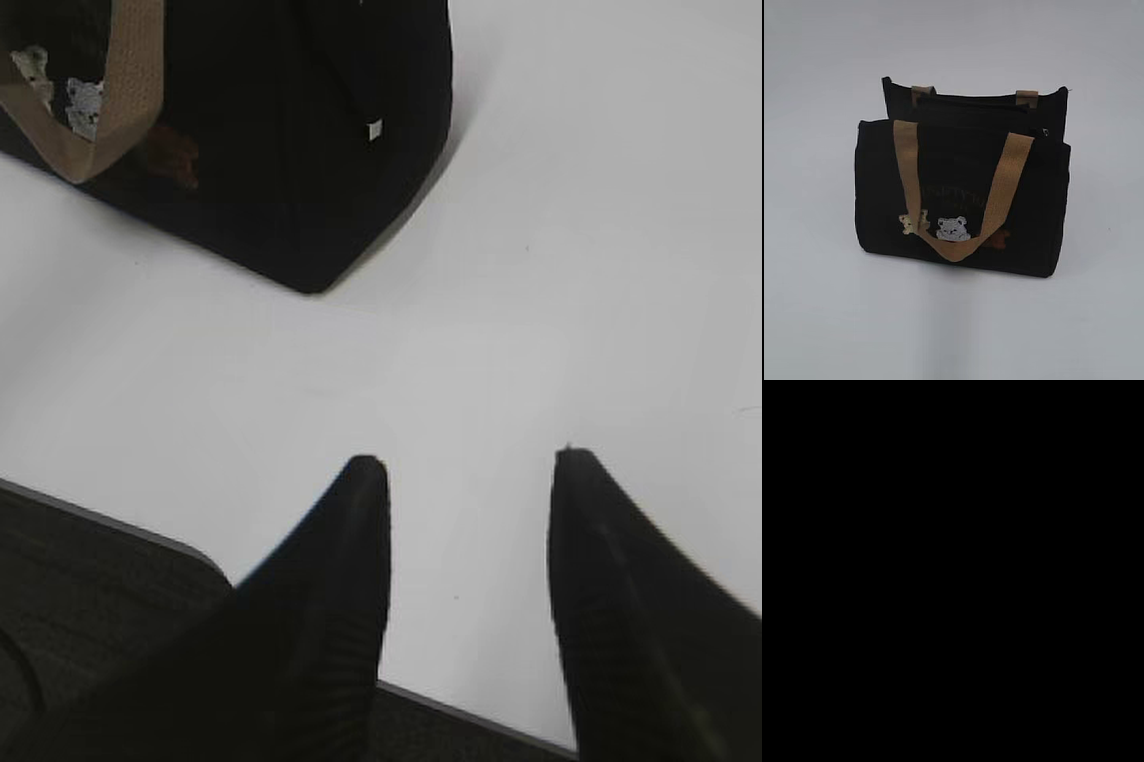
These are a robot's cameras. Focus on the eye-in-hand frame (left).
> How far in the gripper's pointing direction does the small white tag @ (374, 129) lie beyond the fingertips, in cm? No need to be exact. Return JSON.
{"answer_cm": 31}
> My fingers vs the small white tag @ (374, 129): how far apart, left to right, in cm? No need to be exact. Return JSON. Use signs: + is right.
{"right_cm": -4}
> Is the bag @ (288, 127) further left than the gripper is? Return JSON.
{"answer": true}
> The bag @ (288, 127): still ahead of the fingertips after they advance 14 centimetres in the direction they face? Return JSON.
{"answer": true}
